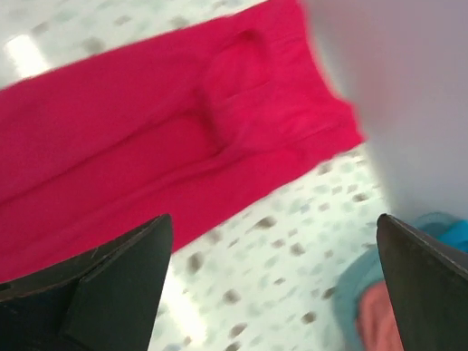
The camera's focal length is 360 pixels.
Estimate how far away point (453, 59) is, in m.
0.411
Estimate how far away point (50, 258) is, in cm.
34.6
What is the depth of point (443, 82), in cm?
43.4
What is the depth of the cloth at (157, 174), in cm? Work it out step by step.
Physical span ≈ 23.4 cm
Endpoints: (116, 50), (181, 245)
Span in the image = √((181 − 116)² + (245 − 50)²) = 206 px
Distance from the camera = focal length × physical span ÷ span in the image = 360 × 23.4 ÷ 206 = 40.9 cm
